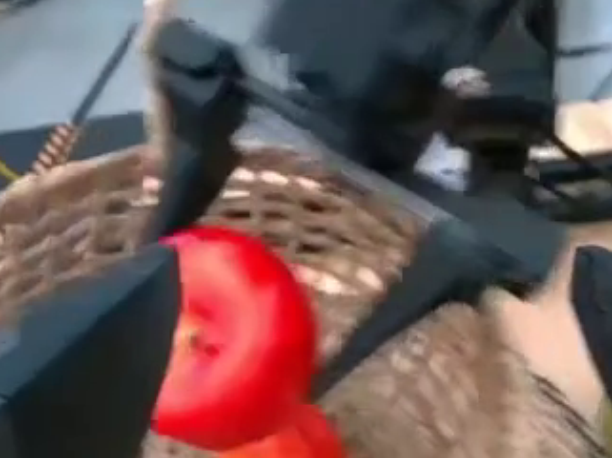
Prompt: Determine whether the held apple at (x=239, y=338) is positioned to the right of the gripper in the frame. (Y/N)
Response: N

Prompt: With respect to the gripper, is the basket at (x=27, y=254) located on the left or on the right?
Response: left

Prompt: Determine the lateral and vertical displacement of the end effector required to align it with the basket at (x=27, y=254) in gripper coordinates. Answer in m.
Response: 0.167 left; 0.100 down

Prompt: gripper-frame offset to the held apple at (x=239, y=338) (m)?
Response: 0.035 left; 0.062 down; 0.071 forward

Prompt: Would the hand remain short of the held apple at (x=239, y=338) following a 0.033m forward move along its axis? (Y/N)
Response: Y

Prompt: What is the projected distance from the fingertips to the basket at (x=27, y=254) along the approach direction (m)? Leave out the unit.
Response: 0.201

